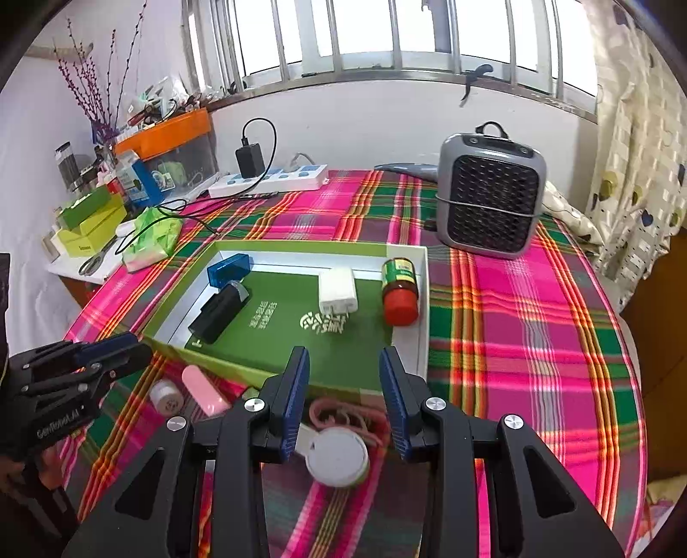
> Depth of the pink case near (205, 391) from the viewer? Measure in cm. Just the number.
16.4
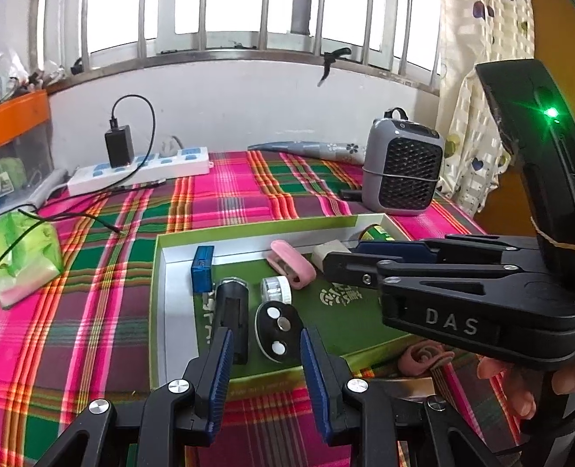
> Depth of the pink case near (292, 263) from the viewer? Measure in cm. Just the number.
22.6
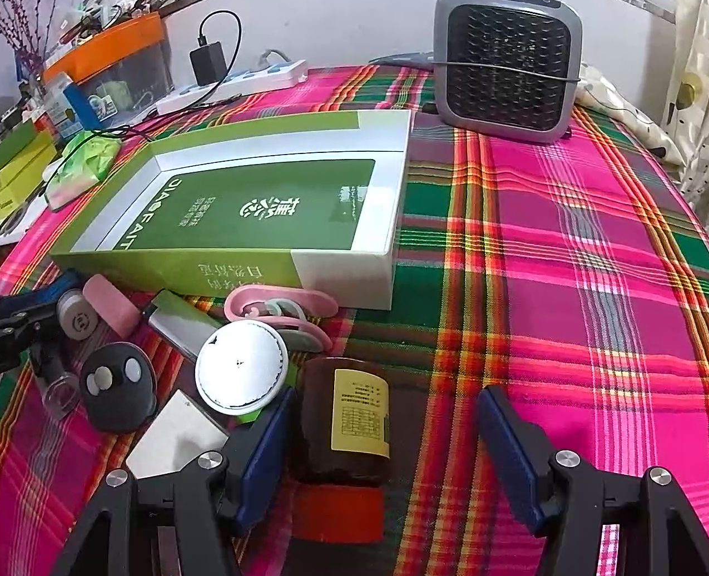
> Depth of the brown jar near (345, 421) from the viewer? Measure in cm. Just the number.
9.0
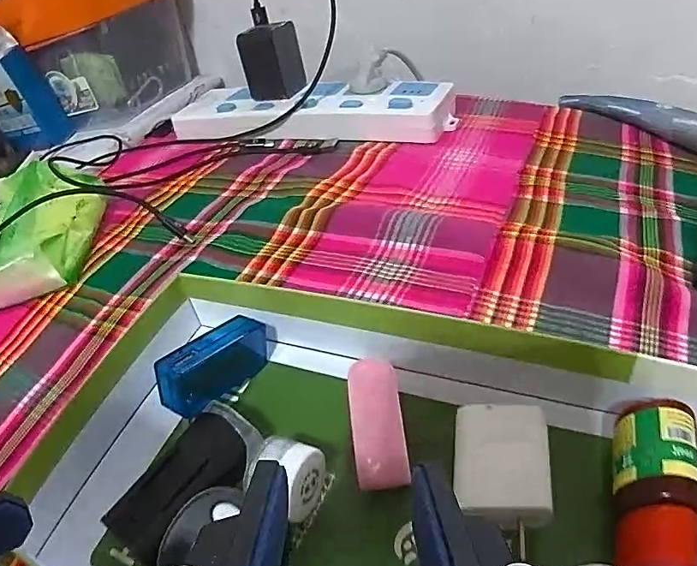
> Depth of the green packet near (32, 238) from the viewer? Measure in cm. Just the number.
30.6
